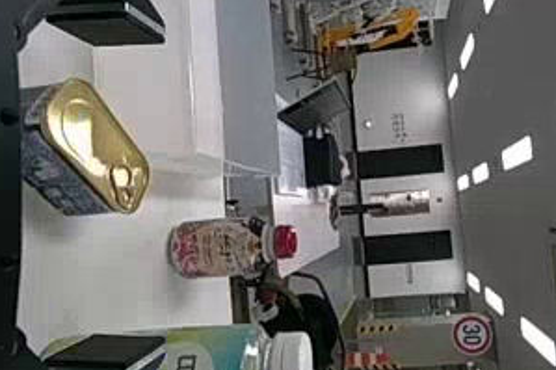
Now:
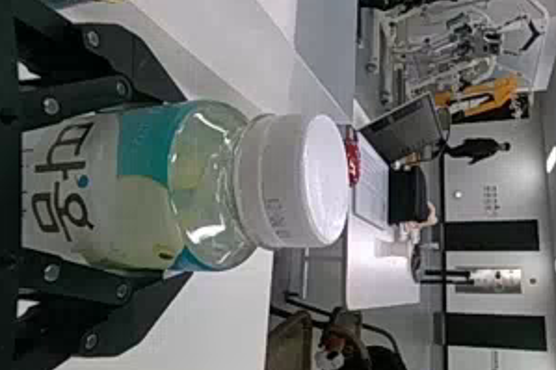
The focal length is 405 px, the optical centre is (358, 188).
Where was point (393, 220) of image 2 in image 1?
[310, 183]
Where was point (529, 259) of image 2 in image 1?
[435, 180]
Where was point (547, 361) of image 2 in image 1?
[453, 267]
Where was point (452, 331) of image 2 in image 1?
[371, 252]
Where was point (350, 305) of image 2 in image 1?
[282, 273]
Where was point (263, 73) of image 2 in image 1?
[212, 171]
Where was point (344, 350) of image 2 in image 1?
[278, 301]
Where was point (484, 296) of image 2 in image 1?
[397, 218]
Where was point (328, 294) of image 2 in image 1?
hidden
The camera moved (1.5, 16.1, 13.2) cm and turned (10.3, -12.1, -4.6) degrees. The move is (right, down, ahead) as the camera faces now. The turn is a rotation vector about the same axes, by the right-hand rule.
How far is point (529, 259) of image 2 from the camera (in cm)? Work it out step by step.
In image 1: (435, 180)
Lens distortion: small
Without the rotation = (435, 180) rotated by (-10.3, 12.1, 4.6) degrees = (528, 266)
Disparity in y = 266 - 259 = 7 px, too small to triangulate
Depth by eye ≈ 765.6 cm
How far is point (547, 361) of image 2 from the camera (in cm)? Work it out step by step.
In image 1: (453, 267)
Lens distortion: small
Without the rotation = (453, 267) rotated by (-10.3, 12.1, 4.6) degrees = (547, 368)
Disparity in y = 368 - 361 = 7 px, too small to triangulate
Depth by eye ≈ 718.7 cm
